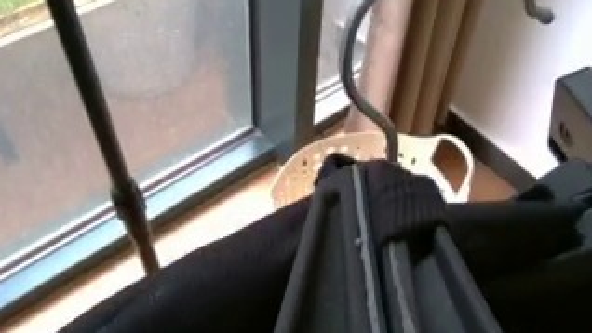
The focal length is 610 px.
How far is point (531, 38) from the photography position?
1.356 m

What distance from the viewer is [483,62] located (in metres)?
1.510

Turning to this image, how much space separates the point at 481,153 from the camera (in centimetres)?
164.4

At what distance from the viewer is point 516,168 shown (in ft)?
5.179

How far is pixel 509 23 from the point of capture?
1.390m

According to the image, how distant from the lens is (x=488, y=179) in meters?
1.608
